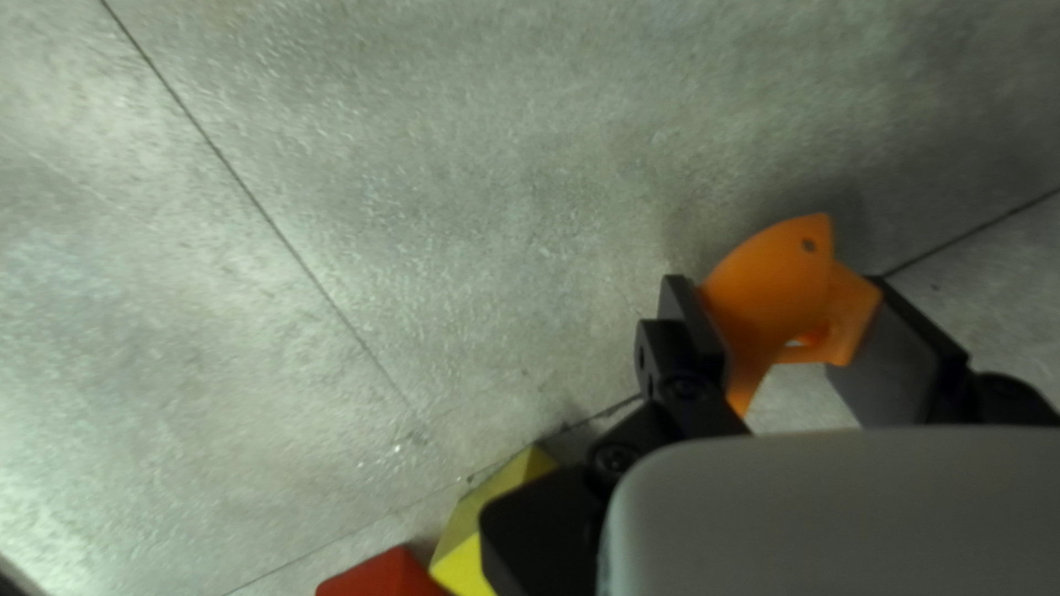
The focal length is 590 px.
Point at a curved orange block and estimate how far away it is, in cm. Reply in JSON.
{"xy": [789, 303], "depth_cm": 14.0}
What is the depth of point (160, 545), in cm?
21.1
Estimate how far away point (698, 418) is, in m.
0.11
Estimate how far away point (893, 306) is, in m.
0.14
